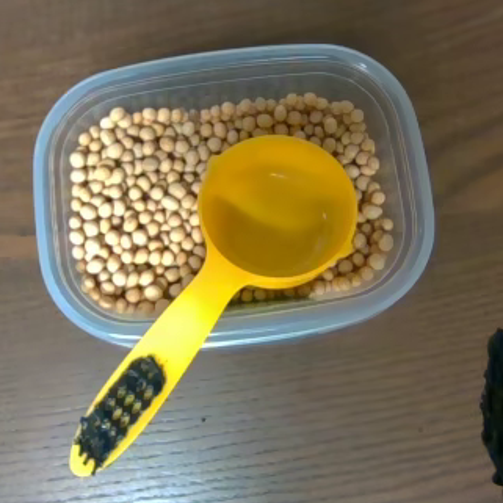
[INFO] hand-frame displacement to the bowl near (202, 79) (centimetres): left by 1, up by 4, forward by 16
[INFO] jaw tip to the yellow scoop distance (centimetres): 13
